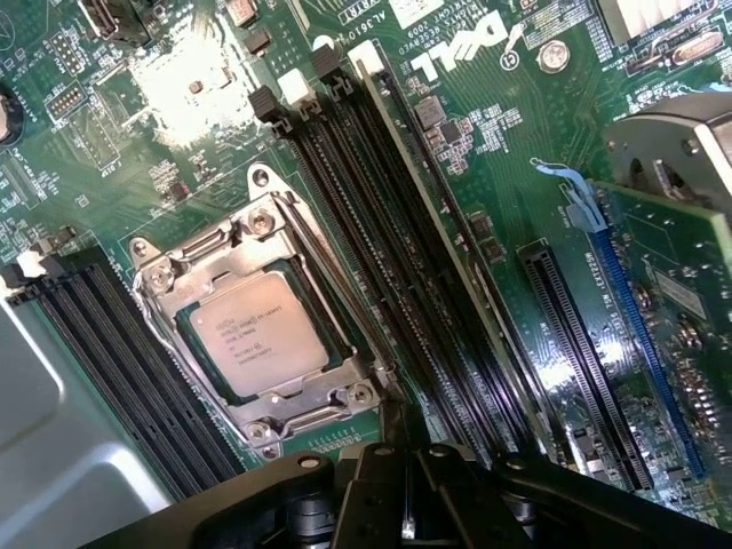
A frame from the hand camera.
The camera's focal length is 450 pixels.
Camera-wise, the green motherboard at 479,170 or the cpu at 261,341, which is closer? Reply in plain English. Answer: The green motherboard, by the look of it.
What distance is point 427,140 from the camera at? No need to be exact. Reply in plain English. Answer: 14 cm, roughly.
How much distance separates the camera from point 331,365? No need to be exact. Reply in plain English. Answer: I'd say 16 cm.
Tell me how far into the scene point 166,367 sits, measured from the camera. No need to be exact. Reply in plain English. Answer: Around 18 cm.
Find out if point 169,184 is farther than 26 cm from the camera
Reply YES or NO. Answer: NO
